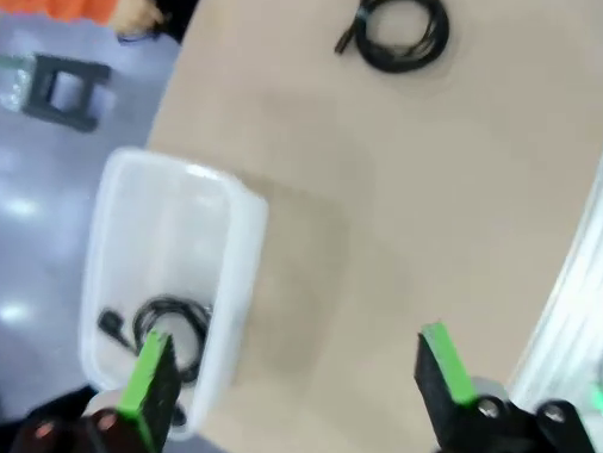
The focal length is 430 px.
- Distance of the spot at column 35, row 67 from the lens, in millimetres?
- That's 1505 millimetres.
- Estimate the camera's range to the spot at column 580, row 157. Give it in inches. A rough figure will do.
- It's roughly 17 inches from the lens.
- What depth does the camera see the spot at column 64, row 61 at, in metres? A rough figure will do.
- Looks like 1.63 metres.
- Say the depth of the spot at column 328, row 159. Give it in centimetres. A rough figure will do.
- About 53 centimetres.
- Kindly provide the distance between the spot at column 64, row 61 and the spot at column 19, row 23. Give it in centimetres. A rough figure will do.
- My estimate is 112 centimetres.
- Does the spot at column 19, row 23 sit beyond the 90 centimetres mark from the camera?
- yes
